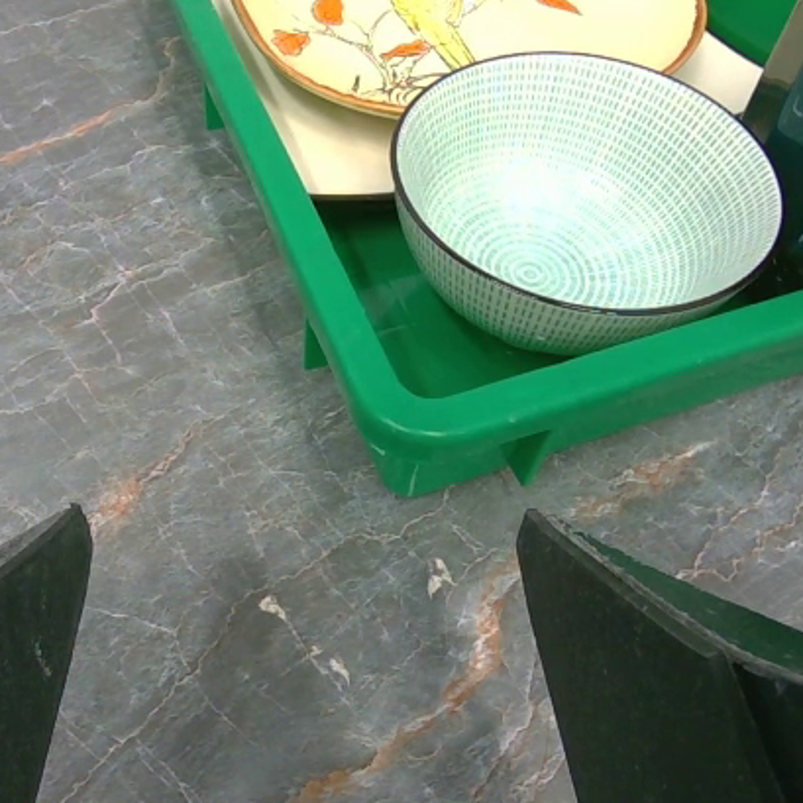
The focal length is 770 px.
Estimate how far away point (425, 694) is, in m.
0.202
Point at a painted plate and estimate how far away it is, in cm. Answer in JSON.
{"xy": [364, 28], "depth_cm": 32.2}
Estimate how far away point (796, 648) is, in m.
0.082
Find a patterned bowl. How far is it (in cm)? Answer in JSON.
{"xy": [586, 205], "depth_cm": 25.9}
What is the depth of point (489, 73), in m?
0.244
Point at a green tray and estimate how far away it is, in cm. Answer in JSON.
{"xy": [450, 407], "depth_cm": 17.5}
